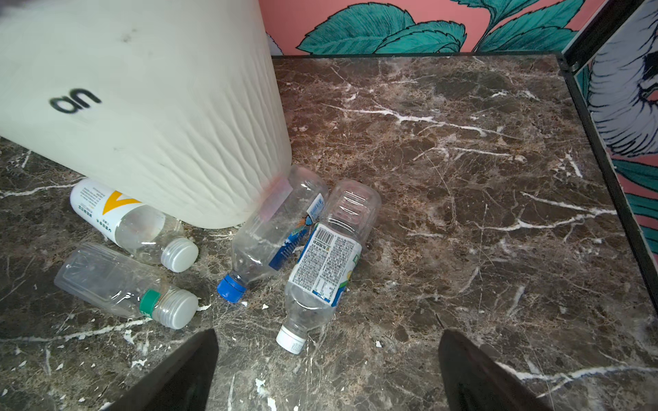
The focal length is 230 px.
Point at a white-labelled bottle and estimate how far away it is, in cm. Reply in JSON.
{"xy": [138, 227], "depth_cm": 29.4}
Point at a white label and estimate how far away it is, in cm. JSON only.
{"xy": [323, 269], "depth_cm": 25.2}
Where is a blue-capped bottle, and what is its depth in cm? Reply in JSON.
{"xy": [275, 230], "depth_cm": 27.8}
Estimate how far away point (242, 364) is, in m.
0.28
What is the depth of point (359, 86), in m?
0.43
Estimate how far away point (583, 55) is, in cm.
43.5
